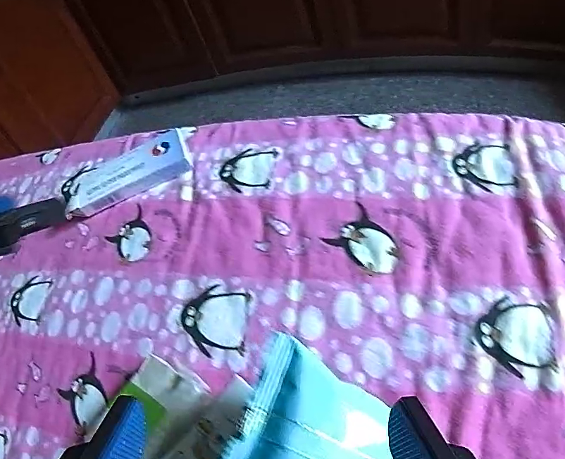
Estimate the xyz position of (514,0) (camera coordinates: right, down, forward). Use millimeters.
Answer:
(632, -652, 952)

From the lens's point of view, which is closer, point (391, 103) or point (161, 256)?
point (161, 256)

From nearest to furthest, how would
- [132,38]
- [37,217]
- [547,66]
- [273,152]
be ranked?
1. [37,217]
2. [273,152]
3. [547,66]
4. [132,38]

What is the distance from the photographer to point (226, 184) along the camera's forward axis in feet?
1.168

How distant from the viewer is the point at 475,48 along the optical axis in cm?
111.7

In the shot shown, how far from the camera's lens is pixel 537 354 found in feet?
0.685

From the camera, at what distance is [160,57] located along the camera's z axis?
1.314 meters

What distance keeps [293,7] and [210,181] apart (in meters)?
0.975

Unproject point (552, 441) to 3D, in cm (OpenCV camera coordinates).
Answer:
(14.5, 10.4, 17.6)

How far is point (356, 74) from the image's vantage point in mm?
1298

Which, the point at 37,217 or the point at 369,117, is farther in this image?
the point at 369,117

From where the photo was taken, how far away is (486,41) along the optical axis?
3.561ft

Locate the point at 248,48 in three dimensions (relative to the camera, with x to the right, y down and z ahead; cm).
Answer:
(-9.8, -56.3, 126.1)

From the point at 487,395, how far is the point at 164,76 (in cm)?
141.2

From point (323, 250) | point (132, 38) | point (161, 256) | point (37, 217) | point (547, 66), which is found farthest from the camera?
point (132, 38)

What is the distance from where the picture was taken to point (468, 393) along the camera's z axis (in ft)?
0.683

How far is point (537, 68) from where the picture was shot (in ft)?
3.616

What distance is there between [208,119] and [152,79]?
0.901ft

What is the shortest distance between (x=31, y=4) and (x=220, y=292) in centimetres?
122.8

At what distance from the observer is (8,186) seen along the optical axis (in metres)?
0.466

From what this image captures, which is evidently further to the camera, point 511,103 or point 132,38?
point 132,38

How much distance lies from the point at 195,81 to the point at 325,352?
1308 millimetres

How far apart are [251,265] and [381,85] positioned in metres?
1.106
